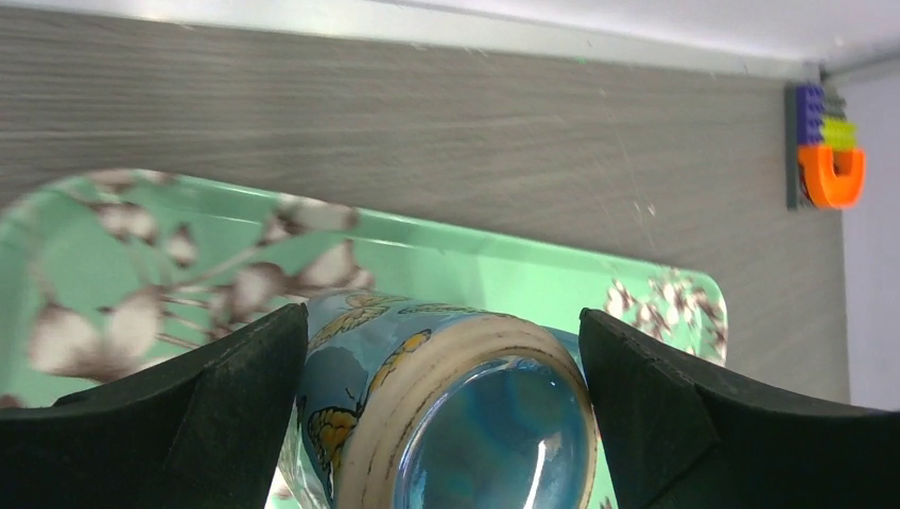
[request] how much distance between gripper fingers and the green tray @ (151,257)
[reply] About 112 millimetres.
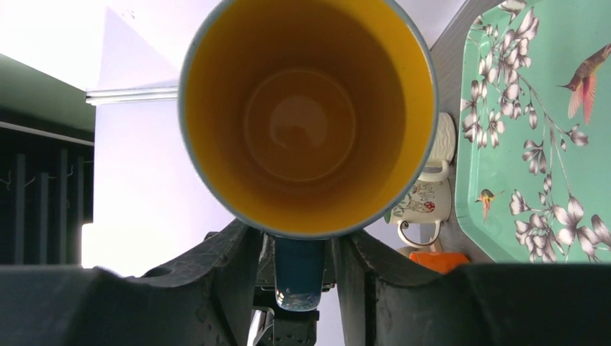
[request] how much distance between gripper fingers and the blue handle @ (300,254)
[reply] About 30 millimetres.
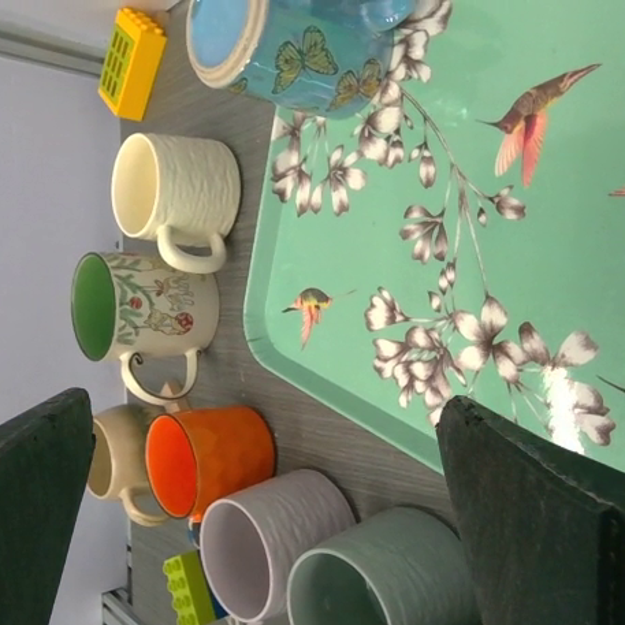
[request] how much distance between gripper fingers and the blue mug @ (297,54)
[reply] About 281 millimetres.
